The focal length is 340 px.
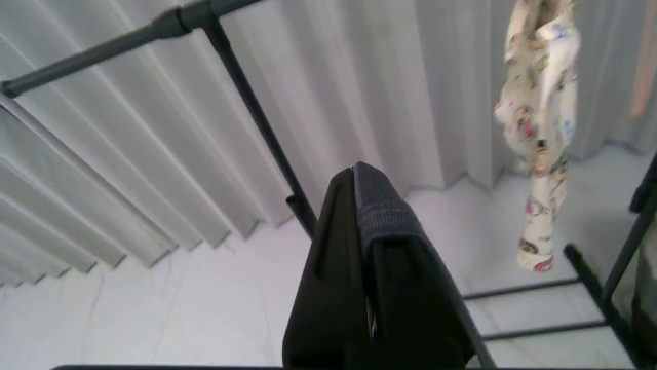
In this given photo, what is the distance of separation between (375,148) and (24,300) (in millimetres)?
2187

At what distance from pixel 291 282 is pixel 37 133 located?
116.8cm

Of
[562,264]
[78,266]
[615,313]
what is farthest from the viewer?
[78,266]

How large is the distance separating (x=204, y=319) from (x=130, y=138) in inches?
32.24

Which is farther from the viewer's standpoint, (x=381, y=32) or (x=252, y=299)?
(x=252, y=299)

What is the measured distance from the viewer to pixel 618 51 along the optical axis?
1.137 metres

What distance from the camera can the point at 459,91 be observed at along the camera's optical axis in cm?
123.8

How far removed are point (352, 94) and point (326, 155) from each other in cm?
30.8

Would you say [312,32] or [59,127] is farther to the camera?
[59,127]

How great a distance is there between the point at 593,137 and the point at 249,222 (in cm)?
157.4

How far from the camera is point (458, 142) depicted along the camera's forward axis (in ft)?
4.588

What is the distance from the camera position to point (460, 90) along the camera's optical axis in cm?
123.3

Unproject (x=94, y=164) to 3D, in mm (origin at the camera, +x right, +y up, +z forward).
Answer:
(-961, 86, 1382)

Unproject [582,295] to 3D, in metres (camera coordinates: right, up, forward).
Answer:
(0.816, -0.350, 1.060)

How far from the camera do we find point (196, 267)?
168.5 centimetres

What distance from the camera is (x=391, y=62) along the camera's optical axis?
1.171 meters

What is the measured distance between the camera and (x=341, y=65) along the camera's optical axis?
46.00 inches

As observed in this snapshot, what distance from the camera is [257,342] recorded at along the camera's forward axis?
130.8 centimetres

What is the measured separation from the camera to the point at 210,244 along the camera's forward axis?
1.715 m

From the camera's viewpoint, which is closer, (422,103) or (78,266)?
(422,103)

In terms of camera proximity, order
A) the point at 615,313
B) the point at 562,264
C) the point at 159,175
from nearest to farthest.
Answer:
the point at 615,313 < the point at 562,264 < the point at 159,175

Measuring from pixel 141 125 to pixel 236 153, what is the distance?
1.211 feet

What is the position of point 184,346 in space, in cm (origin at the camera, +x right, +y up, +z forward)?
(-59.6, -67.6, 139.9)
